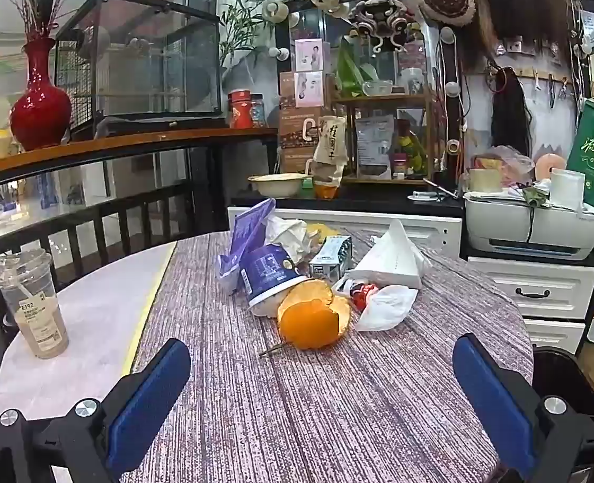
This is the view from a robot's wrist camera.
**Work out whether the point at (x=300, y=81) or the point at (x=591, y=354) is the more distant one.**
The point at (x=300, y=81) is further away.

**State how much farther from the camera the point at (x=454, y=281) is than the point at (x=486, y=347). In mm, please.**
My estimate is 163 mm.

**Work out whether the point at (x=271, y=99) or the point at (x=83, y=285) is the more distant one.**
Looks like the point at (x=271, y=99).

